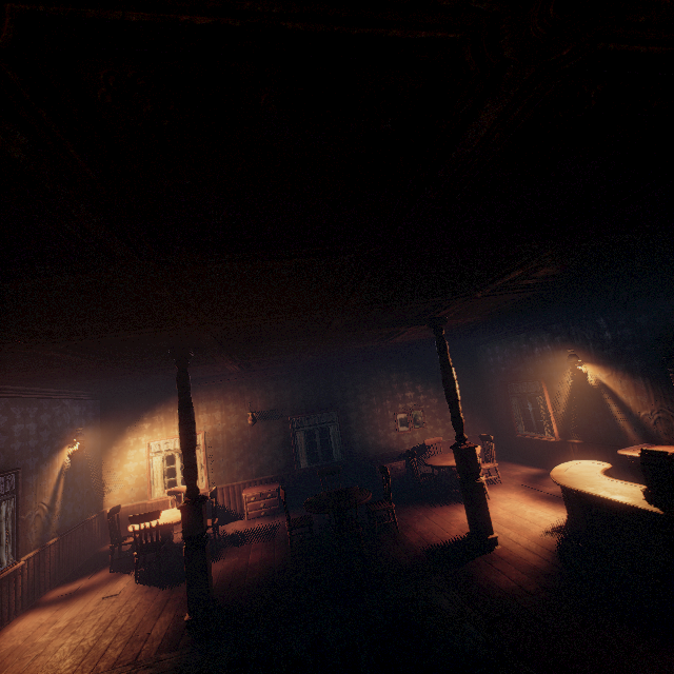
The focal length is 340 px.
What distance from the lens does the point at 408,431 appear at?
35.4 ft

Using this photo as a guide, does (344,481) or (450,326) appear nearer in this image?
(450,326)

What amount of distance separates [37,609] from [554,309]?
37.7 ft

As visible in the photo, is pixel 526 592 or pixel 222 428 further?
pixel 222 428

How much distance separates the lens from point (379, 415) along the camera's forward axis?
10758mm

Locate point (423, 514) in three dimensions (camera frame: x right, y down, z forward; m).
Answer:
(1.92, 3.91, 7.43)

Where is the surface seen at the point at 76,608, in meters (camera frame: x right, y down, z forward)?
(-4.46, 4.64, 5.77)

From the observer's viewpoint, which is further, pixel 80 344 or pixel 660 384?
pixel 660 384

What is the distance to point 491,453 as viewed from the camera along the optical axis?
28.9 ft

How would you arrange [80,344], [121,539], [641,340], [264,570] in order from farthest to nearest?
[121,539] > [641,340] > [264,570] > [80,344]

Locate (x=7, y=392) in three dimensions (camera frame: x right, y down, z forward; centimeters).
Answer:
(-602, 101, 616)

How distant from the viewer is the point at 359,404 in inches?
422

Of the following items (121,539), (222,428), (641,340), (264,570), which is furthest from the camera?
(222,428)

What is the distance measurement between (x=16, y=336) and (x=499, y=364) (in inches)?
439

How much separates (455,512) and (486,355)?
5667 mm

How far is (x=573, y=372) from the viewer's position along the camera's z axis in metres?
7.81

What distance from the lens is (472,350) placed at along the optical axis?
11.8 metres

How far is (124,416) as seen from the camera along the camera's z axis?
31.1 feet

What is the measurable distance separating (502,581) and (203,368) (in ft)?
22.3

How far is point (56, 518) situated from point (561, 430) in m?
11.9

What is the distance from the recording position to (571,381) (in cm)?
819

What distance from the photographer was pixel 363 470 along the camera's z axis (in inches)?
406

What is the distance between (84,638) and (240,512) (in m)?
4.76
